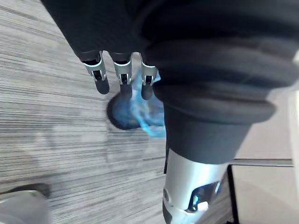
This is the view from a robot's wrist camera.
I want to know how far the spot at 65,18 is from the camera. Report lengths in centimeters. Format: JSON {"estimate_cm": 6.5}
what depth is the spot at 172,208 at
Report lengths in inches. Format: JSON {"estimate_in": 2.7}
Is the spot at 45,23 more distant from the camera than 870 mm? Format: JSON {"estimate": false}
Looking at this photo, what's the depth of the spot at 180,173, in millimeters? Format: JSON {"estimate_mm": 62}
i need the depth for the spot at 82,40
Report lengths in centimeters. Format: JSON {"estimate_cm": 7.9}
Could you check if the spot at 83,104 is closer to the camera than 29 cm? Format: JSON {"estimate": false}
